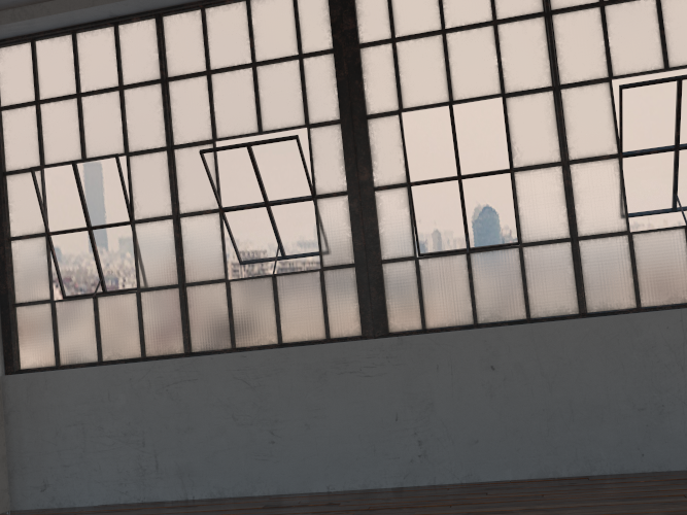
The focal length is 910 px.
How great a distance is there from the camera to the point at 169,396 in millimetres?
5692

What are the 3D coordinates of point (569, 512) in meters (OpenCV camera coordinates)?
(1.03, 1.16, 4.18)

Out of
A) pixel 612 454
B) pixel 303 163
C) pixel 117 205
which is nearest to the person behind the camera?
pixel 612 454

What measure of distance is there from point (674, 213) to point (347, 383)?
1039 centimetres

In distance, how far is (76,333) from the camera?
5927 mm

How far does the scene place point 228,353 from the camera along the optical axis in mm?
5646

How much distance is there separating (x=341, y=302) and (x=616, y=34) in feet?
7.36

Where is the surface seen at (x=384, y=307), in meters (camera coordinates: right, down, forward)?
(0.25, 0.30, 5.54)

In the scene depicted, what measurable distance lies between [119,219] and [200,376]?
3.85 ft

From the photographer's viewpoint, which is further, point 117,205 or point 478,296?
point 117,205

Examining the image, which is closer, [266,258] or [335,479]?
[335,479]

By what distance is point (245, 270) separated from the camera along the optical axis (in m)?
12.1

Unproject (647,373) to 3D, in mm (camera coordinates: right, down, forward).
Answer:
(1696, 651, 5191)

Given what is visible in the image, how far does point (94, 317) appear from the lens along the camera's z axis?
5.91m

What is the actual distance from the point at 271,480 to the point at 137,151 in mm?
2286

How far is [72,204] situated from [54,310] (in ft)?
2.34

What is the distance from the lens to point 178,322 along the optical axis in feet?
19.0

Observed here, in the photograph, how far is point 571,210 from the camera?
17.7 ft

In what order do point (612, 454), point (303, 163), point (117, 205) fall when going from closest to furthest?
point (612, 454), point (303, 163), point (117, 205)

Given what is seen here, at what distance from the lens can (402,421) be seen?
17.8 ft

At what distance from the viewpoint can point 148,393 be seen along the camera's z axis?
5.72 m

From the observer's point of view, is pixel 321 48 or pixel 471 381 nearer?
pixel 471 381

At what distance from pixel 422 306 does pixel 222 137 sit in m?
1.68
